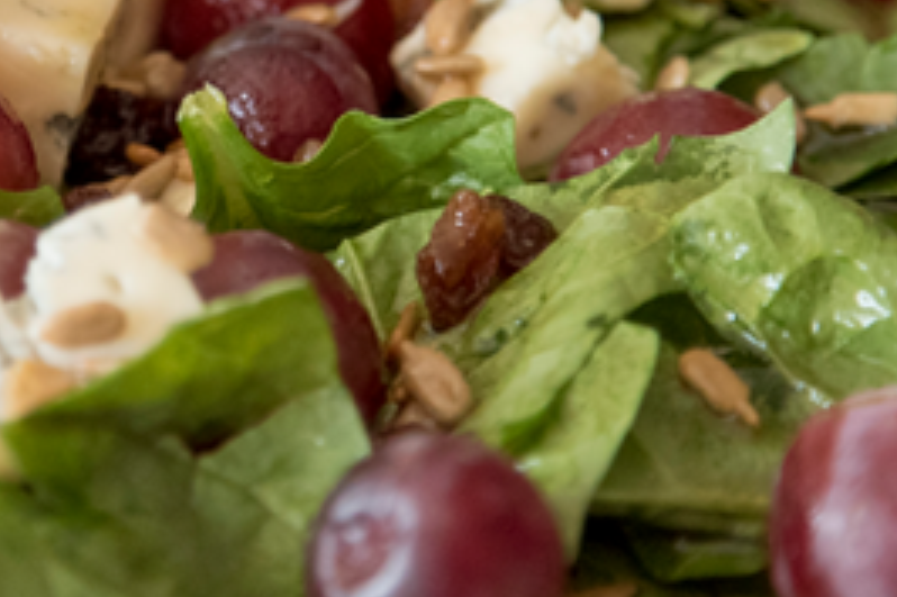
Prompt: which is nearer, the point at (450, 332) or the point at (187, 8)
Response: point at (450, 332)

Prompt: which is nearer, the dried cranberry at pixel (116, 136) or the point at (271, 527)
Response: point at (271, 527)

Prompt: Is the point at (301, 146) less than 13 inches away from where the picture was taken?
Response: Yes.

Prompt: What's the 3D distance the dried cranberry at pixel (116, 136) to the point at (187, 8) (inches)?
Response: 0.9

